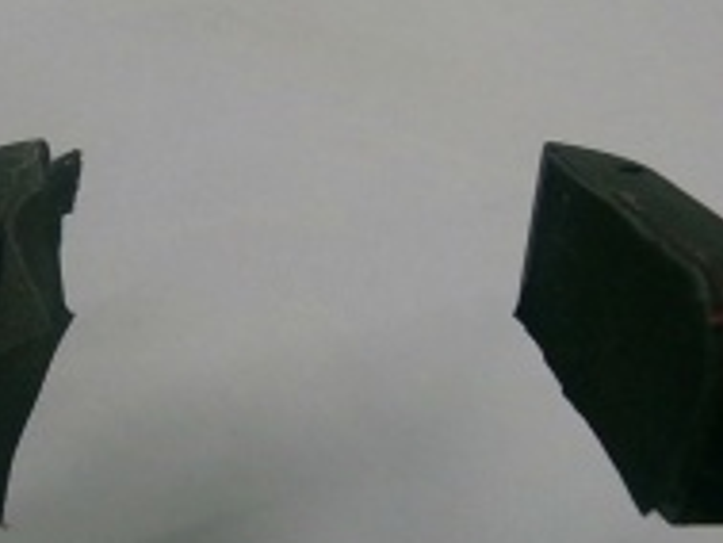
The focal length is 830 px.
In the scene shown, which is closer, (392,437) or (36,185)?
(36,185)

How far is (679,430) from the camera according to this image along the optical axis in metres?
0.087

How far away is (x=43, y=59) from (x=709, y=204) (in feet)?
0.537

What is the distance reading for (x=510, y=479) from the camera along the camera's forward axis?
14.8 centimetres

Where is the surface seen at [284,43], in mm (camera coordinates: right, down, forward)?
(-21, -60, 217)

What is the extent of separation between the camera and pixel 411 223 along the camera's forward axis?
0.601ft

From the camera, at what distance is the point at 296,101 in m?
0.202

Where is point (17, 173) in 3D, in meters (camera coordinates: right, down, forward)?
(-0.040, -0.011, 0.093)

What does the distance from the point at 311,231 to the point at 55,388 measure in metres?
0.063

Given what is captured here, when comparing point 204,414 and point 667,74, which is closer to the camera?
point 204,414

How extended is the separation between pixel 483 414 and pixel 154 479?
0.198ft

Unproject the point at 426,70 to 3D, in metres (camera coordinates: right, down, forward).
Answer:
(0.016, -0.053, 0.223)

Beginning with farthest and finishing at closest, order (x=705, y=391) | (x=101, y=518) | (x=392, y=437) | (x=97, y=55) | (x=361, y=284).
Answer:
1. (x=97, y=55)
2. (x=361, y=284)
3. (x=392, y=437)
4. (x=101, y=518)
5. (x=705, y=391)

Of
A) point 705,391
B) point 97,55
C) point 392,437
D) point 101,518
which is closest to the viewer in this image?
point 705,391

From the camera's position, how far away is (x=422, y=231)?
0.598ft

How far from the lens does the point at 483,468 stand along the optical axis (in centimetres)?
14.8

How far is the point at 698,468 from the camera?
0.285 feet

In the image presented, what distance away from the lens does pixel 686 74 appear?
0.249 metres

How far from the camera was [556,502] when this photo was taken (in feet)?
0.482

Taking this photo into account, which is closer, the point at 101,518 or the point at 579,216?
the point at 579,216

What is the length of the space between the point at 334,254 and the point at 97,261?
0.048m
